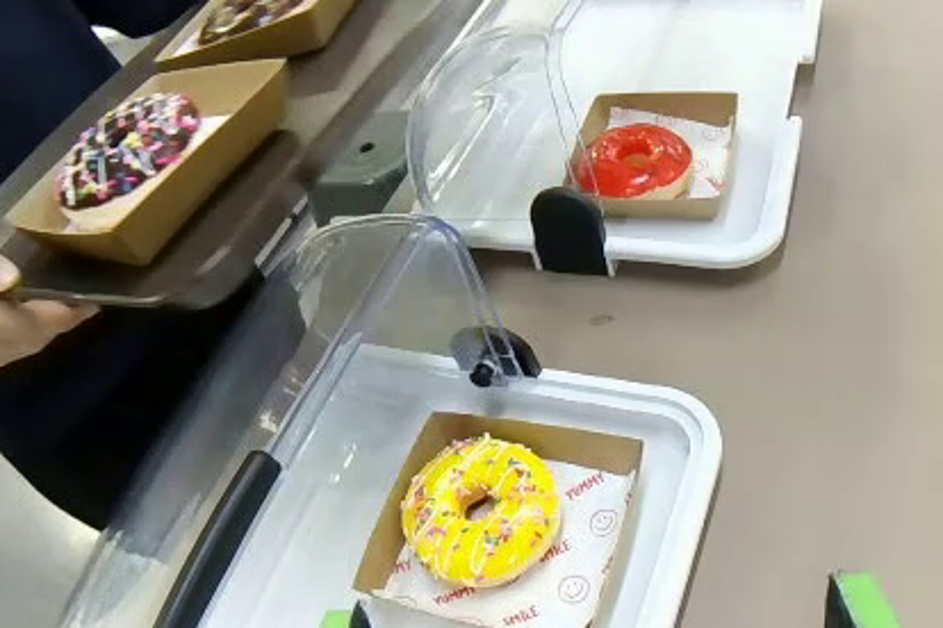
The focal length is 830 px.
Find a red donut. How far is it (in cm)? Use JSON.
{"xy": [643, 158], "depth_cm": 65.1}
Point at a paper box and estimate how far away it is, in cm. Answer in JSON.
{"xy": [552, 601], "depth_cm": 45.1}
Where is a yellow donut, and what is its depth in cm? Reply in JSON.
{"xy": [486, 549], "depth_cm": 45.0}
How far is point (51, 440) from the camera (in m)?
0.57
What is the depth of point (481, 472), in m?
0.48
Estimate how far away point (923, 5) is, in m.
0.81
